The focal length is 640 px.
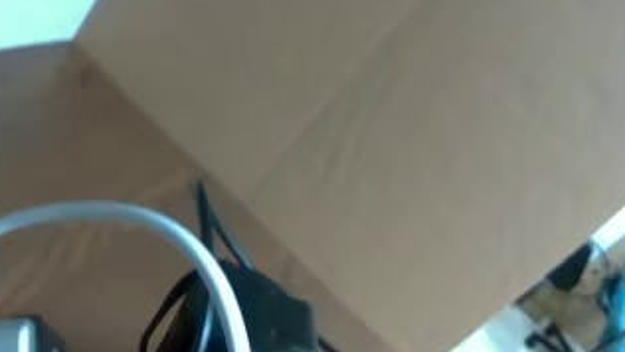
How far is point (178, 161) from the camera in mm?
1036

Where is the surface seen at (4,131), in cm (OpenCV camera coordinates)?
(-40.4, -5.8, 80.5)

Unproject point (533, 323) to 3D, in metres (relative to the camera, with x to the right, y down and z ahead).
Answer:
(1.177, 0.796, 3.607)

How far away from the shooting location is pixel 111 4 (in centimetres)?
104.8

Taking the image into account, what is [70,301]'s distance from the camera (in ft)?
2.243

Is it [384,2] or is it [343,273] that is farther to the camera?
[343,273]

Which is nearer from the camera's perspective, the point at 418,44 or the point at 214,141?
the point at 418,44

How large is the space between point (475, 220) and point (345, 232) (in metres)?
0.199

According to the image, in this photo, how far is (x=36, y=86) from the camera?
92.3 centimetres

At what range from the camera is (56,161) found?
833mm

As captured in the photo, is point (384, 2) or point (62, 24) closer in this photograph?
point (384, 2)

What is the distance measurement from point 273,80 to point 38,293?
1.643 ft

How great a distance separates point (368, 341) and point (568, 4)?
1.861 ft

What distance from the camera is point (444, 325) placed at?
103.4 centimetres

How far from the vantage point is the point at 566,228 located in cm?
95.3

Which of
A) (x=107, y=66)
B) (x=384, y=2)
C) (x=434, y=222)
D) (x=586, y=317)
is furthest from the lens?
(x=586, y=317)

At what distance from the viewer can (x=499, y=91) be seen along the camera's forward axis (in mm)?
932

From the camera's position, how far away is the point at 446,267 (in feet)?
3.323

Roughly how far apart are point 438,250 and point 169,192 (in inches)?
16.50

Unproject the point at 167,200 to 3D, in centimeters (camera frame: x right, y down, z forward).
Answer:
(-21.7, 3.7, 93.8)

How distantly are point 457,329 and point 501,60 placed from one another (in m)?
0.415

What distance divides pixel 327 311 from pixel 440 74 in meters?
0.399

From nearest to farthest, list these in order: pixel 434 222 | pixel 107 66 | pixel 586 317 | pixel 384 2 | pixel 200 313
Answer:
pixel 200 313 < pixel 384 2 < pixel 434 222 < pixel 107 66 < pixel 586 317
